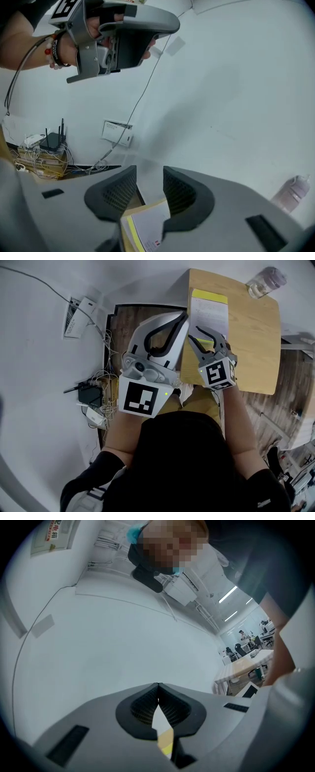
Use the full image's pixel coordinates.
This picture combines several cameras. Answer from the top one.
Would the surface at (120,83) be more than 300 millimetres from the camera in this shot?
yes

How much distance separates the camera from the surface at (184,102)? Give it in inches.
22.5 inches

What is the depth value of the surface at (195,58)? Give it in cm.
53.1 centimetres

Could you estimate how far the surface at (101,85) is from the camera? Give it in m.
0.602 metres

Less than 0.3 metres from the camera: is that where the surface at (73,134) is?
no

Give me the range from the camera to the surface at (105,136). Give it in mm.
770 millimetres

